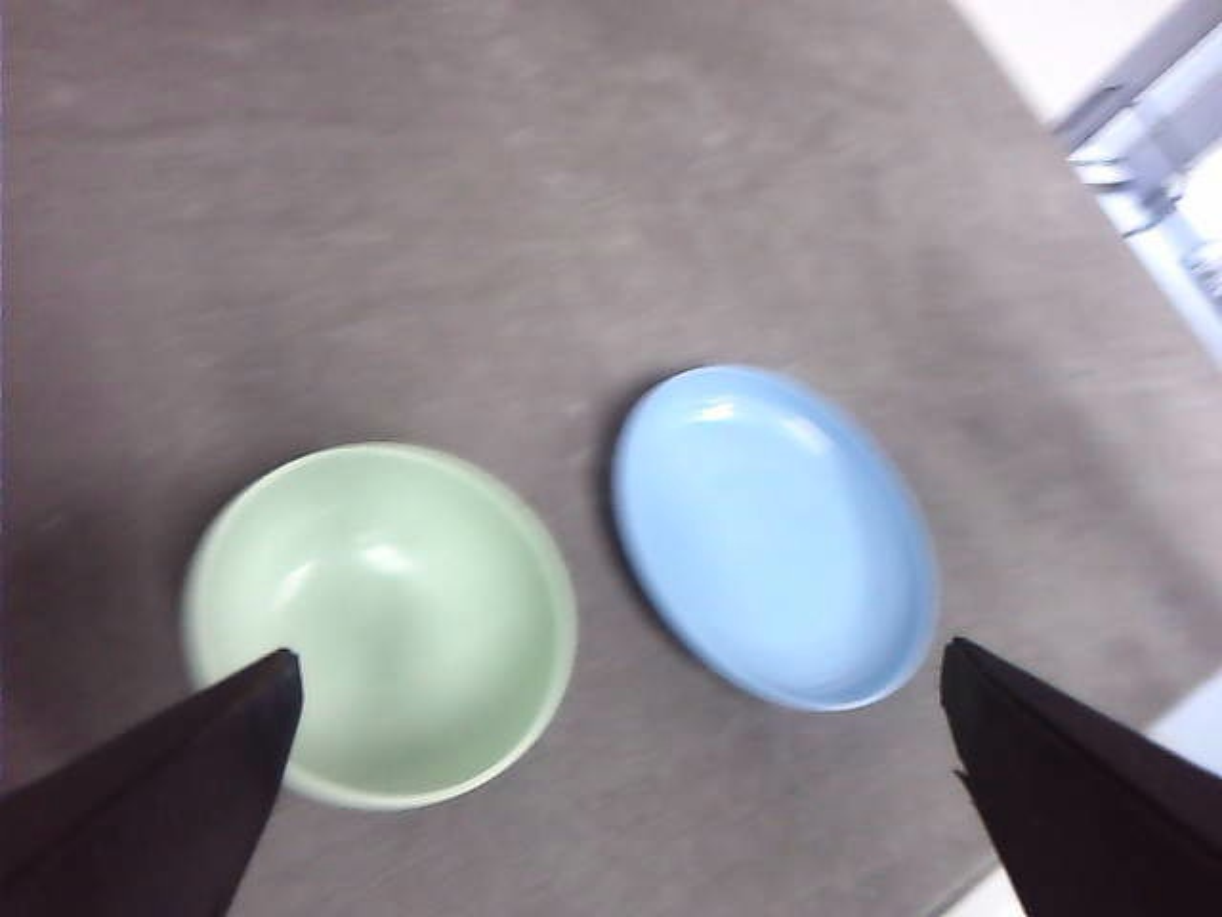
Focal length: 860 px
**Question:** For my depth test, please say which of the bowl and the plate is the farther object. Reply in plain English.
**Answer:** Comparing the bowl with the plate, the object at greater depth is the plate.

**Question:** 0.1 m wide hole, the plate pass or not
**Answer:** No.

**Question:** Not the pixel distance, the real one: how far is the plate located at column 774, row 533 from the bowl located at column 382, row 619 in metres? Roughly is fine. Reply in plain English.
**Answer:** As the crow flies, the plate to the bowl is 0.22 m.

